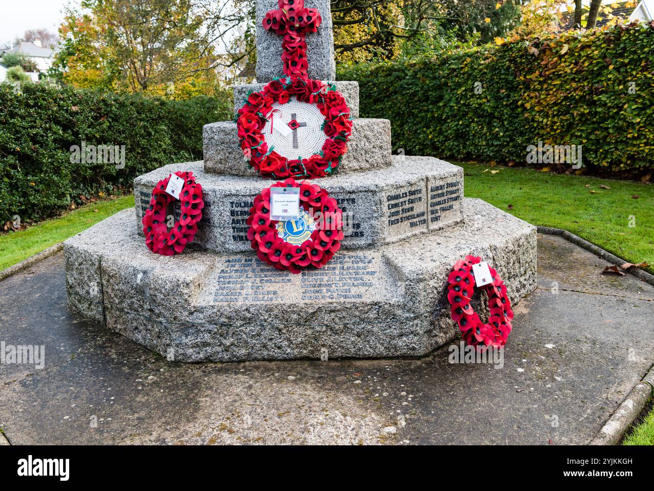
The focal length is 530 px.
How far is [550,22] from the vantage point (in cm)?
1855

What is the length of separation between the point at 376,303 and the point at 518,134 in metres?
7.90

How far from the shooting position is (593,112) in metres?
9.03

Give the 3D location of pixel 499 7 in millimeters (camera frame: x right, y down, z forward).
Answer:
(7234, -9923, 22076)

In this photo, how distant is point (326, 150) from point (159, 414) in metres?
2.65

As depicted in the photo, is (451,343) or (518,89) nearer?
(451,343)

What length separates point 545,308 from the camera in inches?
182

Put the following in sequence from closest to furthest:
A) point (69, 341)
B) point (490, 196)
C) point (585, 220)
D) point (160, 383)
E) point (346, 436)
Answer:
point (346, 436)
point (160, 383)
point (69, 341)
point (585, 220)
point (490, 196)

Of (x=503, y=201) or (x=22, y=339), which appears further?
(x=503, y=201)

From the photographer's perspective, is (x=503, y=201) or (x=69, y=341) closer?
(x=69, y=341)

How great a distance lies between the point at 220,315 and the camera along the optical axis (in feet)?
12.5

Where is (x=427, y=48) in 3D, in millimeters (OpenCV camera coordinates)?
(2560, -5014, 13479)

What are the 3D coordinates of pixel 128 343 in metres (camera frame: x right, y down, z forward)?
(-1.59, 0.79, 4.23)

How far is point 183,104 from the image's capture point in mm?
12284

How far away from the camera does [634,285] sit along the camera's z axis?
5070 mm

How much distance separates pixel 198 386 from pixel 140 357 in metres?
0.71

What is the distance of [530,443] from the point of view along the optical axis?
2.88 meters

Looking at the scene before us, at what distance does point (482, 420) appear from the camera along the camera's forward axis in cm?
309

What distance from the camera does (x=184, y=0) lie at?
1321 cm

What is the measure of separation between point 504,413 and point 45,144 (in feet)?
27.2

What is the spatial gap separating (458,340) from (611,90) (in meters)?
6.70

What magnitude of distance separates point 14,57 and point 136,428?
193 feet

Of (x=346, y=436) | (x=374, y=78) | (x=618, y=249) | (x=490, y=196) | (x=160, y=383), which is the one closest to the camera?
(x=346, y=436)
